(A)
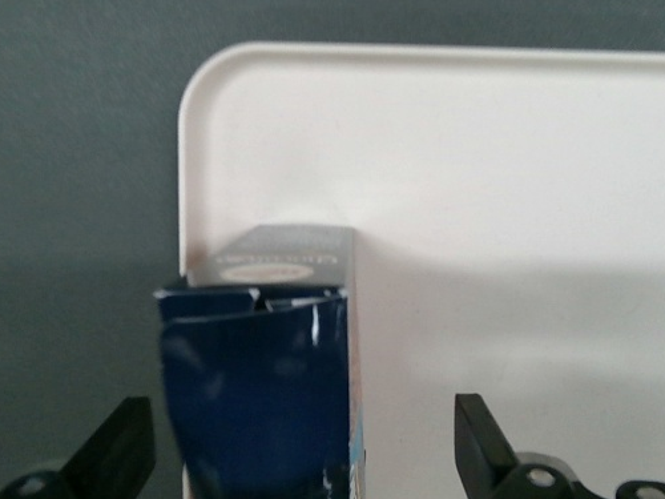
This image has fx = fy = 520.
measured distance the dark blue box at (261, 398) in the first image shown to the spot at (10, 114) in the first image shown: 16 cm
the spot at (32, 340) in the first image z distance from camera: 22 cm
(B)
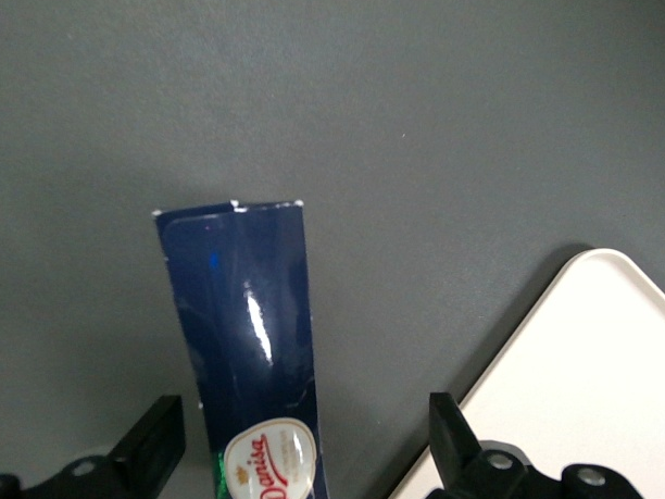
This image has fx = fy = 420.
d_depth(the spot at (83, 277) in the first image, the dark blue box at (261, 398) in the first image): 10 cm
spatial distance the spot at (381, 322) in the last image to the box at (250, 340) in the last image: 14 cm
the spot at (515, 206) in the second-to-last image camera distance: 20 cm
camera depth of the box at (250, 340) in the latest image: 12 cm
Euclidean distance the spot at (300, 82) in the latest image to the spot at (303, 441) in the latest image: 18 cm
